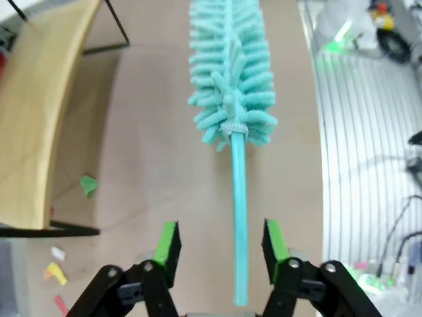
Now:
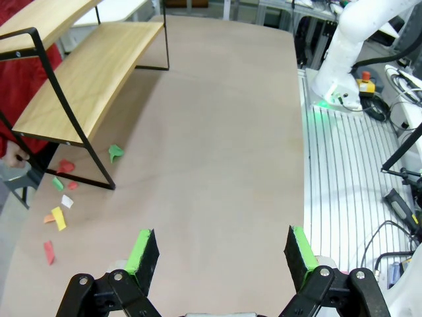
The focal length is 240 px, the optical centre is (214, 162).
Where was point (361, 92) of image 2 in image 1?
[377, 30]
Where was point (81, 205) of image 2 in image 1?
[73, 255]
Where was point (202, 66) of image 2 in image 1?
[173, 30]
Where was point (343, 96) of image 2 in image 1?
[357, 36]
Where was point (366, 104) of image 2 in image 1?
[384, 43]
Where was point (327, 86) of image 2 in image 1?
[337, 26]
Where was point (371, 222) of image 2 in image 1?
[395, 199]
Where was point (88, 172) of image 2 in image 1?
[68, 215]
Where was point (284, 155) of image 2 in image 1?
[296, 152]
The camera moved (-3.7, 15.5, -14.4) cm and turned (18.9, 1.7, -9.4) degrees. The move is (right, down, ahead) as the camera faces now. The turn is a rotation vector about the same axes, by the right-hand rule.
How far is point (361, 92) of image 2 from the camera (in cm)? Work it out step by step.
Match in image 1: (377, 30)
Lens distortion: too large to triangulate
Depth ≈ 85.8 cm
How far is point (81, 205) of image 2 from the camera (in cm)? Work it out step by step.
Match in image 1: (73, 255)
Lens distortion: too large to triangulate
Depth ≈ 44.6 cm
